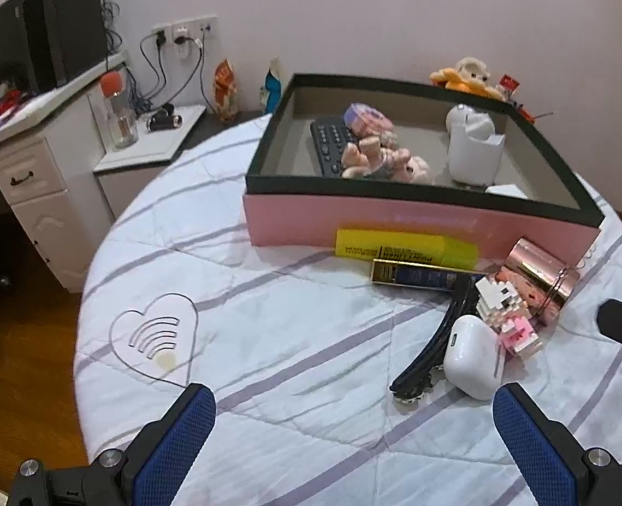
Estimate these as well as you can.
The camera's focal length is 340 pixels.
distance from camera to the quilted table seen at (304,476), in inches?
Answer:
5.4
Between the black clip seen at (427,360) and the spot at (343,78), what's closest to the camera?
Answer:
black clip seen at (427,360)
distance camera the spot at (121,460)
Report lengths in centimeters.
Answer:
6.3
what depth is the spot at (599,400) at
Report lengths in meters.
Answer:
0.145
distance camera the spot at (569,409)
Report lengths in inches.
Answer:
5.7
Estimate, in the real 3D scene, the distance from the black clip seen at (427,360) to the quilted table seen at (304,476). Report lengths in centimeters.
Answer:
8.9
